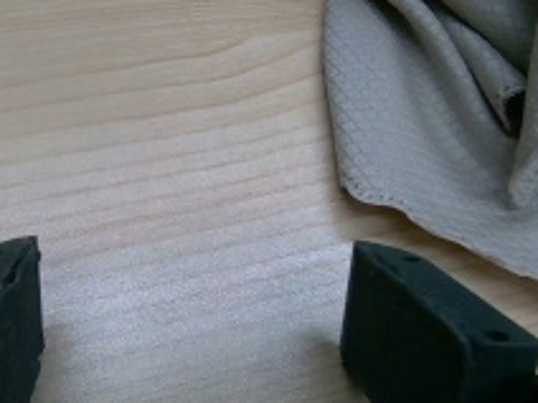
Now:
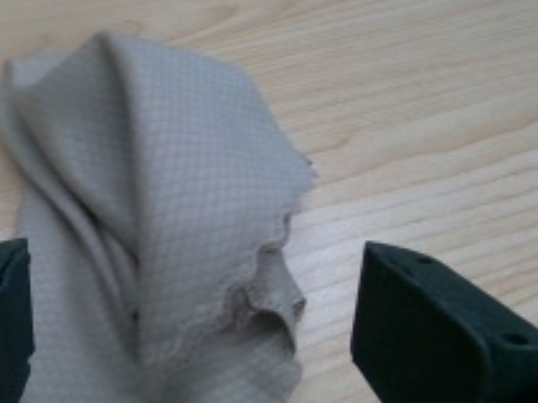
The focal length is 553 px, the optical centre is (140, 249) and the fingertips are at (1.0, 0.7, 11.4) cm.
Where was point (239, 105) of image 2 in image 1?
out of view
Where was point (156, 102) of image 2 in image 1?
out of view
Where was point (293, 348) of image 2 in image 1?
out of view
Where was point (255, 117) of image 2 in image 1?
out of view
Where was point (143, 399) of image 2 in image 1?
[501, 204]
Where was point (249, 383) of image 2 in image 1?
out of view
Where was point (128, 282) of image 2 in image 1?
[495, 76]
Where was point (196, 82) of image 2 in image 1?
out of view
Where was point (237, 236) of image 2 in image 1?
out of view
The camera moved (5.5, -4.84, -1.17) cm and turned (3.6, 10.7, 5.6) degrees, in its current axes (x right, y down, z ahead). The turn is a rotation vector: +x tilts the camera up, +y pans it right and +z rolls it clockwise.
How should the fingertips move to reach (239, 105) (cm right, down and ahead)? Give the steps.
Same point in image 1: out of view, so can't triangulate
Depth: about 16.3 cm
Right of the camera = (x - centre x) * depth / focal length = (239 - 140) * 16.3 / 553 = 2.9 cm
Down from the camera = (y - centre y) * depth / focal length = (105 - 249) * 16.3 / 553 = -4.2 cm
From the fingertips = (right, down, depth) - fingertips = (2.9, -4.2, 16.3) - (1.0, 0.7, 11.4) = (1.9, -4.9, 4.9) cm
Would the fingertips close on that exact spot? no
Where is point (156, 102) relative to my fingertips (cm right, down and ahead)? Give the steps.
Same point in image 1: out of view, so can't triangulate
Depth: about 14.0 cm
Right of the camera = (x - centre x) * depth / focal length = (156 - 140) * 14.0 / 553 = 0.4 cm
Down from the camera = (y - centre y) * depth / focal length = (102 - 249) * 14.0 / 553 = -3.7 cm
From the fingertips = (right, down, depth) - fingertips = (0.4, -3.7, 14.0) - (1.0, 0.7, 11.4) = (-0.6, -4.4, 2.6) cm
Would the fingertips close on that exact spot? no
